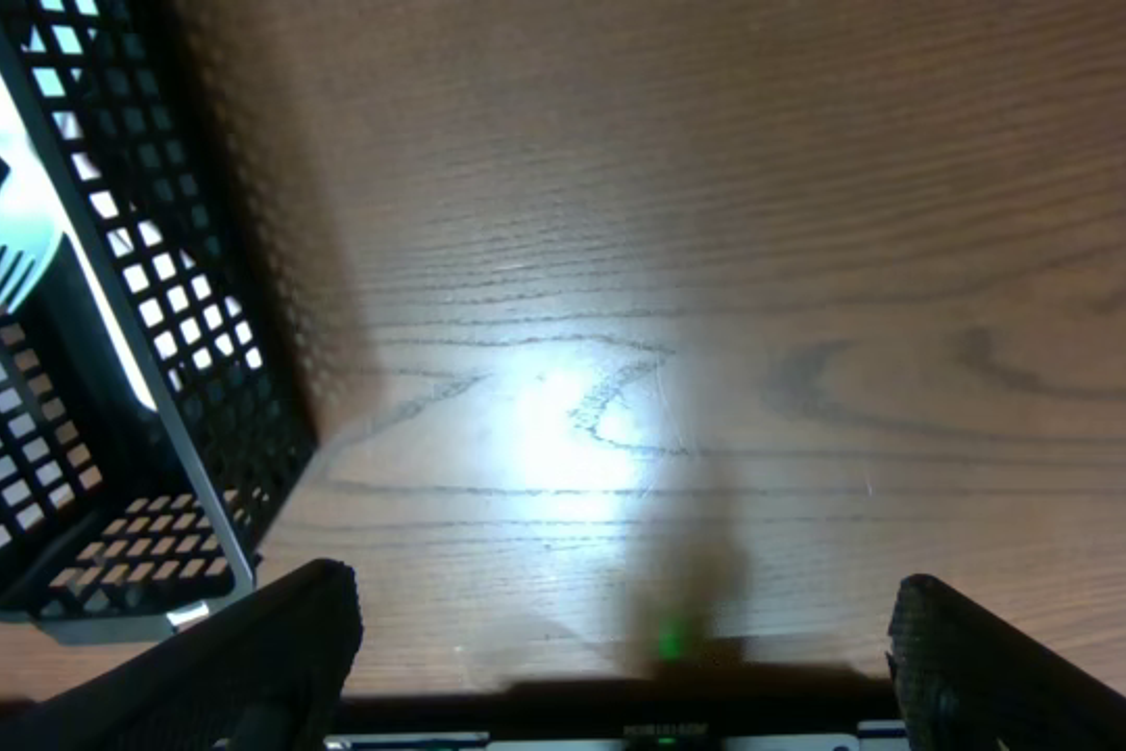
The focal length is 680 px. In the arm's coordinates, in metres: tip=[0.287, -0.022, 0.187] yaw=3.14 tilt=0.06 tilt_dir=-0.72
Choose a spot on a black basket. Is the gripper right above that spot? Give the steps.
Black basket: pixel (121, 497)
Going straight down, the gripper lands at: (643, 271)
Error right in the image ≈ -0.253 m
Error up in the image ≈ -0.113 m
Image right, in the arm's axes = (cos(yaw), sin(yaw)) = (cos(3.14), sin(3.14)) = (-1.000, 0.002)
Image up, in the arm's axes = (-sin(yaw), cos(yaw)) = (-0.002, -1.000)
Move = error right × image right + error up × image up = -0.253 × (-1.000, 0.002) + (-0.113) × (-0.002, -1.000) = (0.253, 0.112) m
Target = tip + move = (0.287, -0.022) + (0.253, 0.112) = (0.540, 0.090) m
Length of the move = √(0.253² + 0.112²) = 0.277 m
Lined up (within 0.02 m)? 0.277 ≥ 0.02, so no
